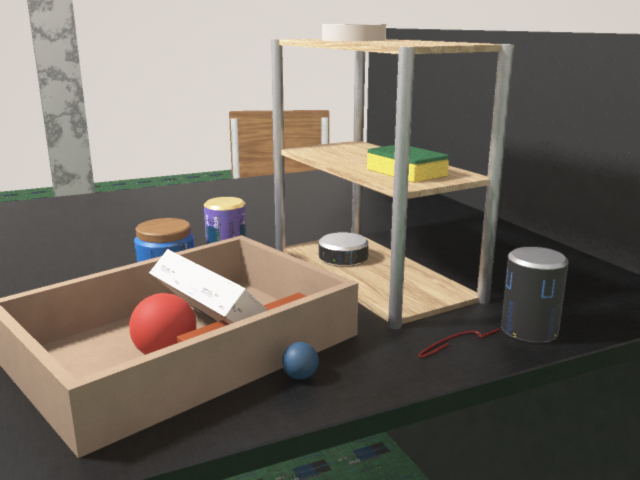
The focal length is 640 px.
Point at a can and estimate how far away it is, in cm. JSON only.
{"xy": [343, 249], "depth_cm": 105.2}
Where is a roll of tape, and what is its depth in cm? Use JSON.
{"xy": [354, 32], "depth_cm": 94.8}
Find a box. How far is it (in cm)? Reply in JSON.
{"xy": [206, 289], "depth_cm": 78.0}
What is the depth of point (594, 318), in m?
0.90
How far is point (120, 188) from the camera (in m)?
4.84
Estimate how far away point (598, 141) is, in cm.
109.5
